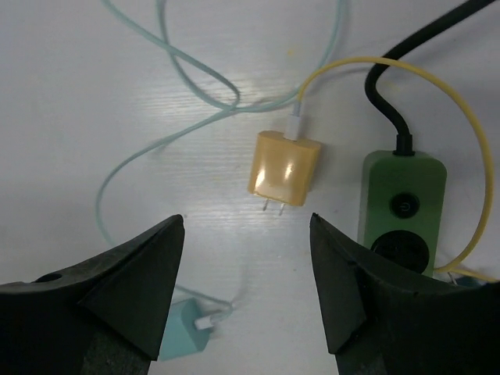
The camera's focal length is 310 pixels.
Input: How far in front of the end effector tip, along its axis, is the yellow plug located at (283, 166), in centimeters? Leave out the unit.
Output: 6.1
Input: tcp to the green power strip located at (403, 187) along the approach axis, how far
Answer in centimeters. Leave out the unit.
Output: 4.2
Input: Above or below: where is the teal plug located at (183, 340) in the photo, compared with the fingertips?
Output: below
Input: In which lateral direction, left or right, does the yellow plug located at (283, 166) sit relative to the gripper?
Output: right
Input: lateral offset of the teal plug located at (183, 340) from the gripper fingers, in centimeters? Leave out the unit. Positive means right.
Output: -5.6
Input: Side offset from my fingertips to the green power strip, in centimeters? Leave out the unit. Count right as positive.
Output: 9.8
